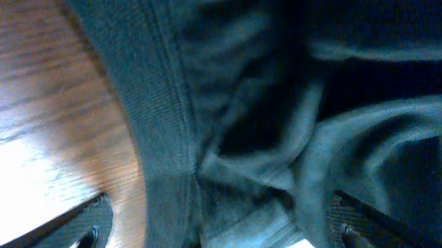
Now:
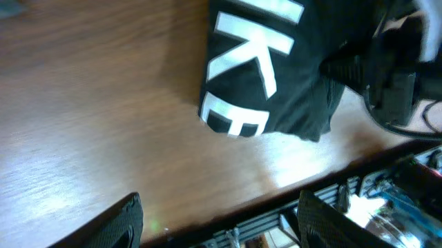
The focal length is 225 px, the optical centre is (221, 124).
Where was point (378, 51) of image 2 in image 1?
moved
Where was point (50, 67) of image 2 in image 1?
out of view
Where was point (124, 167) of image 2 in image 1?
out of view
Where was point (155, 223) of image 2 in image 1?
out of view
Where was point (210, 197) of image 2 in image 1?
out of view
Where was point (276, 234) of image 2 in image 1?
out of view
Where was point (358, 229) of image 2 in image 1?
on the gripper
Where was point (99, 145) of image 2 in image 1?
out of view
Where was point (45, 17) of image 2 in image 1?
out of view
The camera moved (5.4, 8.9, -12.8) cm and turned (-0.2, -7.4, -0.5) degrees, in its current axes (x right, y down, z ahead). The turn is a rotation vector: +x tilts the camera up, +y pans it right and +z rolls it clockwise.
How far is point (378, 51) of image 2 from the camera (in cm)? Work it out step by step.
In image 1: it moved, so can't triangulate
Depth by eye ≈ 20.6 cm
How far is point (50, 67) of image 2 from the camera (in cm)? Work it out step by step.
In image 1: out of view, so can't triangulate
Depth by eye ≈ 21.0 cm
